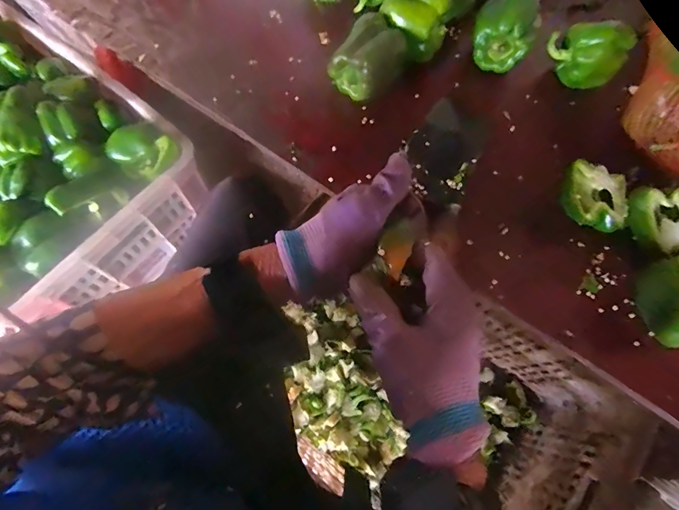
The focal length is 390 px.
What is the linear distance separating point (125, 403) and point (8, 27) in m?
0.787

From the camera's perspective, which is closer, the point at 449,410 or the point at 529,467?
the point at 449,410

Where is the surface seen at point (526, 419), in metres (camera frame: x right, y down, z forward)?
(0.329, 0.289, 0.679)

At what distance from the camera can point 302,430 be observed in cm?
63.4

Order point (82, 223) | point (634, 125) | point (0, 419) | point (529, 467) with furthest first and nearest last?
point (529, 467), point (82, 223), point (634, 125), point (0, 419)

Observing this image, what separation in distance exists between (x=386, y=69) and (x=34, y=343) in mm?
387

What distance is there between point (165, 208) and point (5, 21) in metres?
0.469

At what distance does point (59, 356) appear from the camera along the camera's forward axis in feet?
0.764

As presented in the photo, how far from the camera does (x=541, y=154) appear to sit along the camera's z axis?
43.7 cm

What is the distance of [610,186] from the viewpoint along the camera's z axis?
387mm

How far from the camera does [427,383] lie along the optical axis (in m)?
0.221

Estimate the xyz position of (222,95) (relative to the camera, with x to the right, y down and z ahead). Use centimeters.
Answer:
(-12.8, -17.3, 42.0)

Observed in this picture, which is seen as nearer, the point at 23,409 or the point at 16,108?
the point at 23,409

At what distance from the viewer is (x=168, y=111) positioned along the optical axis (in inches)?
31.49

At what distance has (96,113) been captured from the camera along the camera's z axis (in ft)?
1.933

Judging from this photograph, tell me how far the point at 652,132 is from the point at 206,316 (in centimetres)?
47.7

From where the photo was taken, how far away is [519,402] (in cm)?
69.4

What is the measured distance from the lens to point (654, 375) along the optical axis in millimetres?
351

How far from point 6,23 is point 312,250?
32.12 inches

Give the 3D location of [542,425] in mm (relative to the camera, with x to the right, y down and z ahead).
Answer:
(342, 288, 651)

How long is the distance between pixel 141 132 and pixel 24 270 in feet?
0.791

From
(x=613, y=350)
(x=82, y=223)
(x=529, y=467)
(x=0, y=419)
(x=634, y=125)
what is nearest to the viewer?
(x=0, y=419)

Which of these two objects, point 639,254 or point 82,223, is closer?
point 639,254
